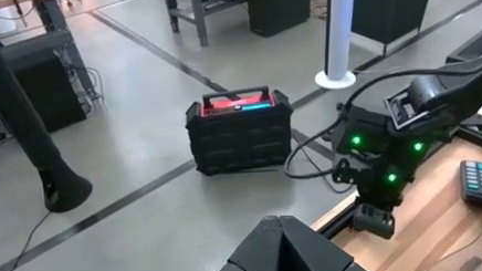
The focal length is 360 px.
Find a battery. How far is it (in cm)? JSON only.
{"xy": [239, 122], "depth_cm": 193.5}
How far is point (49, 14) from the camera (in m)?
2.69
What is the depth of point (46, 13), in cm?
271.0
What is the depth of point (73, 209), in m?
2.14
